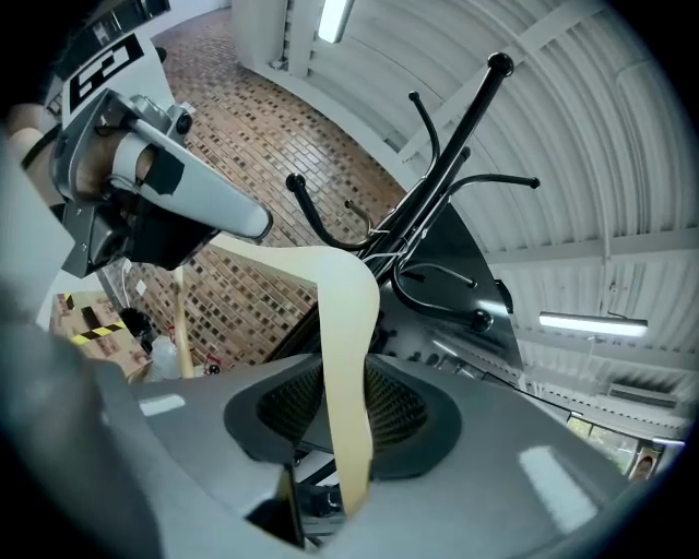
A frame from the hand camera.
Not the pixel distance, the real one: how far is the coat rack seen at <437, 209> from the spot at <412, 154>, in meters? About 1.400 meters, straight-line.
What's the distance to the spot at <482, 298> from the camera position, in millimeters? Estimated at 403 millimeters.
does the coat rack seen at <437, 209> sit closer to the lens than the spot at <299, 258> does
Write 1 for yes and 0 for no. 0
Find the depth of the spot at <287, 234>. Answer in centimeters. Roughly 101.0 centimeters from the viewpoint.
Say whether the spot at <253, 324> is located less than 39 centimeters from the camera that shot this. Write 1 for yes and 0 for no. 0
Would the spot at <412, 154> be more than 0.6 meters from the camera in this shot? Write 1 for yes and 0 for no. 1
